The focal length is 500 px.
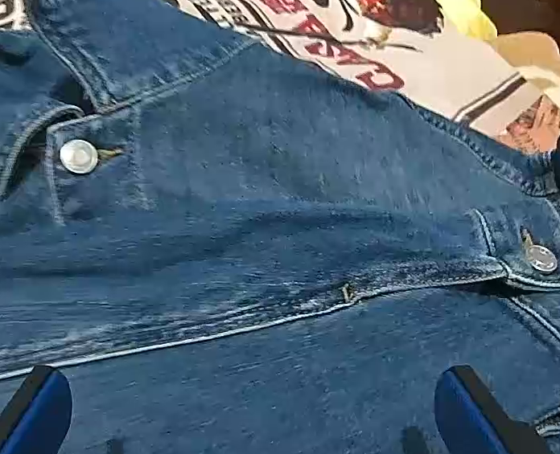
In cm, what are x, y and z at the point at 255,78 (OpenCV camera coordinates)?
(-1.2, -7.4, 23.7)

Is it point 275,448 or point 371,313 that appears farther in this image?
point 371,313

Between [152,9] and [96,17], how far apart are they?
0.032m

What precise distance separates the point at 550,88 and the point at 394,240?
259 millimetres

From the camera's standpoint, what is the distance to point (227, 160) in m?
0.226

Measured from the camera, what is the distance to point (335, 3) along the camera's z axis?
0.392 meters

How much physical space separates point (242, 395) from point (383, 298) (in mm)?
70

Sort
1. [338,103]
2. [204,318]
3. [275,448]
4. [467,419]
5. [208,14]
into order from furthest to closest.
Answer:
[208,14]
[338,103]
[204,318]
[275,448]
[467,419]

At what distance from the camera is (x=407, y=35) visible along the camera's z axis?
387mm

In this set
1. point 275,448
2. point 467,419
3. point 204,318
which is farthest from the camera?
point 204,318

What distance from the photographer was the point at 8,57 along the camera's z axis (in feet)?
0.740

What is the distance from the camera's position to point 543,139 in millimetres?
310

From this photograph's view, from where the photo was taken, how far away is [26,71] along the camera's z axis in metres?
0.224

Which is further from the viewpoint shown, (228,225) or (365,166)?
(365,166)

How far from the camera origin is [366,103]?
0.252m

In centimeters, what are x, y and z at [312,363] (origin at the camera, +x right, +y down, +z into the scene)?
(1.3, 5.3, 18.8)

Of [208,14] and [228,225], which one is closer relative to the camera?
[228,225]

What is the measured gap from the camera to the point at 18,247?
20.4cm

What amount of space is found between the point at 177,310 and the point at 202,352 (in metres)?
0.020

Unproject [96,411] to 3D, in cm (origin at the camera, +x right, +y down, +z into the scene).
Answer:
(-6.8, 6.9, 16.8)

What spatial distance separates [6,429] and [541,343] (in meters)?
0.192

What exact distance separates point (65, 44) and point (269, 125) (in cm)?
10.8

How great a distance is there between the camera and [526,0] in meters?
1.875
